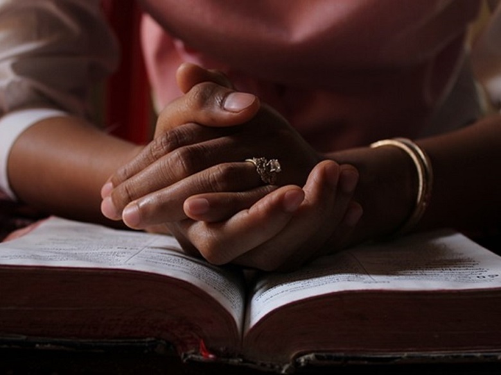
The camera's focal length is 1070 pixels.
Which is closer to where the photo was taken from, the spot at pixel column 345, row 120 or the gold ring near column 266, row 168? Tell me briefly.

That would be the gold ring near column 266, row 168.

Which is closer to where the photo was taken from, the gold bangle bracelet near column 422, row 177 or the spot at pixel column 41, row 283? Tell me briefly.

That would be the spot at pixel column 41, row 283.

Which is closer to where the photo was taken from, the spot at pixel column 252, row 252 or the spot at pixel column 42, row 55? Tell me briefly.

That would be the spot at pixel column 252, row 252.

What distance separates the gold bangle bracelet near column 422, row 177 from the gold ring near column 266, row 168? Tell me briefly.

It comes to 13 centimetres.

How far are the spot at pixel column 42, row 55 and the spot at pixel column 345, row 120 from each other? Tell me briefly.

Best guess: 28 centimetres.

